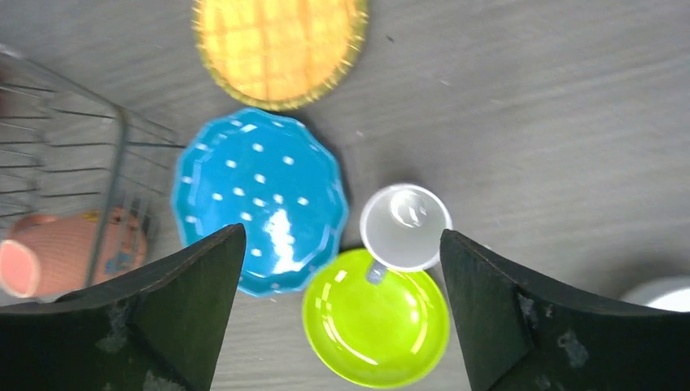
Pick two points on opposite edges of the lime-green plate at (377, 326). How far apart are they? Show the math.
Physical span ≈ 15.1 cm
Opposite edges: (305, 295), (444, 348)
Apparent span = √((444 - 305)² + (348 - 295)²) = 149 px
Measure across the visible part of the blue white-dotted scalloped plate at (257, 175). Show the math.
Physical span ≈ 19.5 cm
Opposite edges: (191, 143), (335, 256)
Apparent span = √((335 - 191)² + (256 - 143)²) = 183 px
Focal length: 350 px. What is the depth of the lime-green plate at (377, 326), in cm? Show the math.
Distance from the camera = focal length · physical span / apparent span = 350 · 15.1 / 149 = 35.5 cm
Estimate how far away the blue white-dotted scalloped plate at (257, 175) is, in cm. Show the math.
Distance from the camera = focal length · physical span / apparent span = 350 · 19.5 / 183 = 37.3 cm
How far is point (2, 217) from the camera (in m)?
0.474
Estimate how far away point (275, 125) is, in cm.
35.9
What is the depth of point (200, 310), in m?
0.108
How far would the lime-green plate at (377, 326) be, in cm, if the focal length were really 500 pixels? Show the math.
Distance from the camera = focal length · physical span / apparent span = 500 · 15.1 / 149 = 50.7 cm
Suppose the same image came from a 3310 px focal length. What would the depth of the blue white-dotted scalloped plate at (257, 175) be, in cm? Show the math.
Distance from the camera = focal length · physical span / apparent span = 3310 · 19.5 / 183 = 352.7 cm
